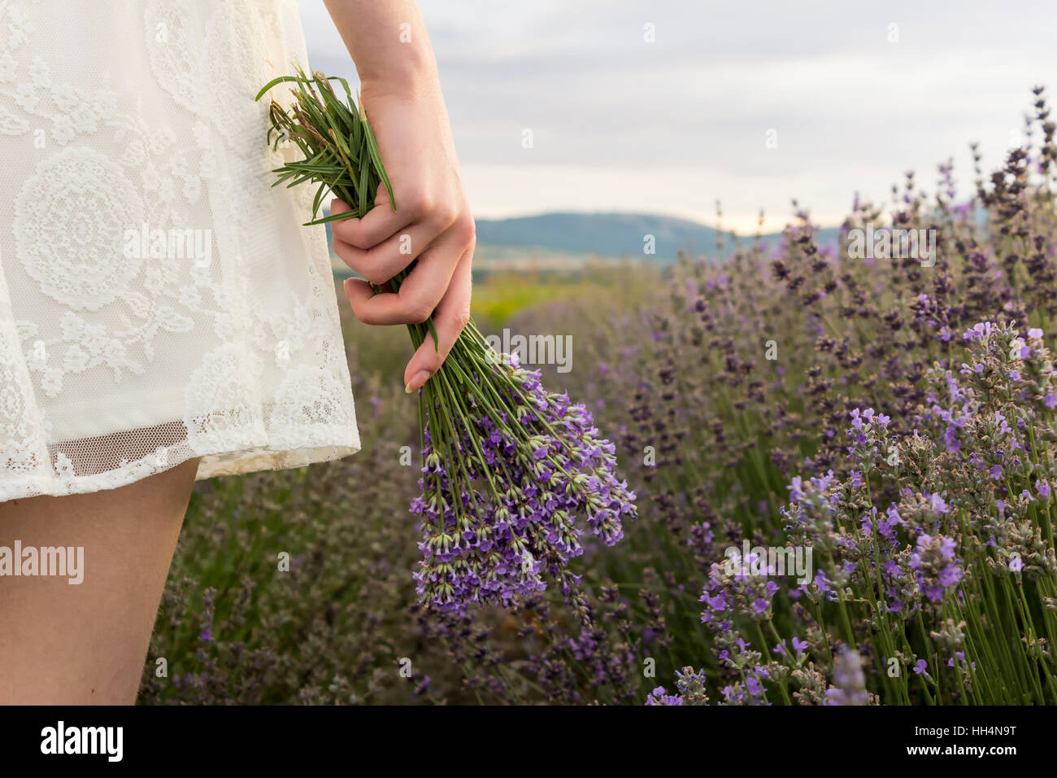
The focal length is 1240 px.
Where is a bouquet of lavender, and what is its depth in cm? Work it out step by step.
Position in the image: (468, 411)
Opposite edges: (295, 72), (582, 614)
Span in pixels = √((582 − 295)² + (614 − 72)²) = 613 px
Physical span ≈ 38.0 cm
Depth = focal length × physical span ÷ span in pixels = 1240 × 38.0 ÷ 613 = 76.9 cm
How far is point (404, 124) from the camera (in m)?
0.681
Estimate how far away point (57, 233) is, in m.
0.628
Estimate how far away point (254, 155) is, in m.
0.696
